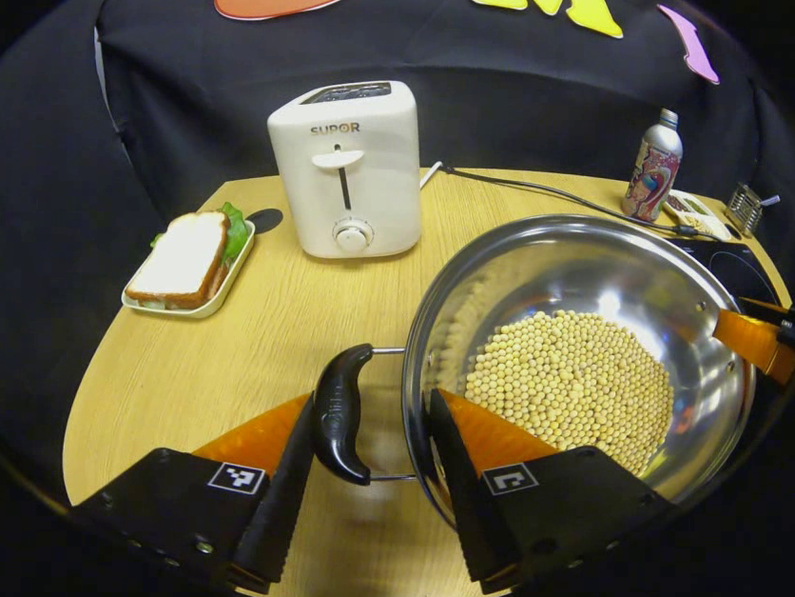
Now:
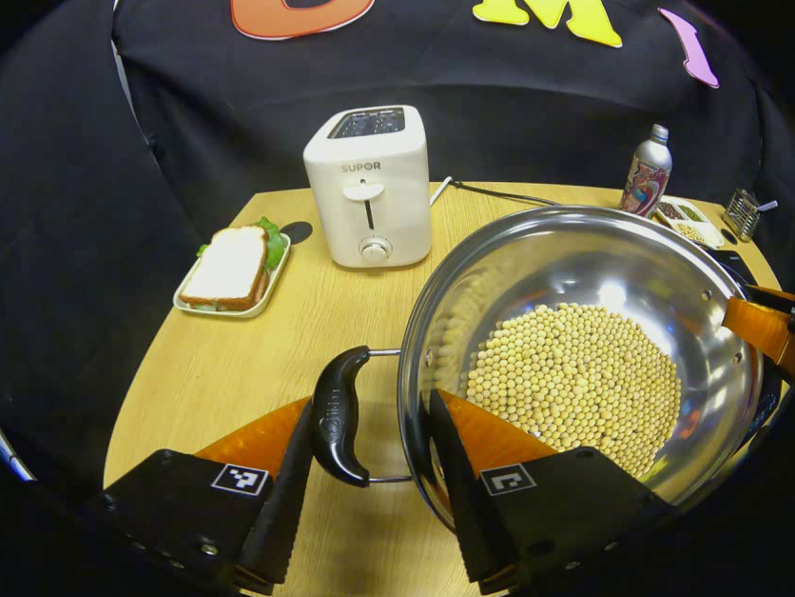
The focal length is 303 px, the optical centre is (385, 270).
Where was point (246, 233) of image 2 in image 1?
[205, 220]
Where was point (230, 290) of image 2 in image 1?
[181, 285]
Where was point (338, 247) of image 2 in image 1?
[307, 231]
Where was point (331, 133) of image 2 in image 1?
[305, 101]
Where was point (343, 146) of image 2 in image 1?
[317, 110]
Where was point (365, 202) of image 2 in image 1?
[340, 172]
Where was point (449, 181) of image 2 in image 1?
[439, 166]
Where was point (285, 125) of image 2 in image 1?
[261, 106]
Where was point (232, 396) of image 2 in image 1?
[179, 414]
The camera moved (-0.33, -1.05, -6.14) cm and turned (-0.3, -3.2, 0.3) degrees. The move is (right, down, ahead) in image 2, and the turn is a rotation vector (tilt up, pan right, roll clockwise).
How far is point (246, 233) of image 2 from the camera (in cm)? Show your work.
Same point in image 1: (205, 220)
Lens distortion: too large to triangulate
Depth by eye ≈ 36.4 cm
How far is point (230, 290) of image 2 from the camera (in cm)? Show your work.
Same point in image 1: (181, 285)
Lens distortion: too large to triangulate
Depth by eye ≈ 29.8 cm
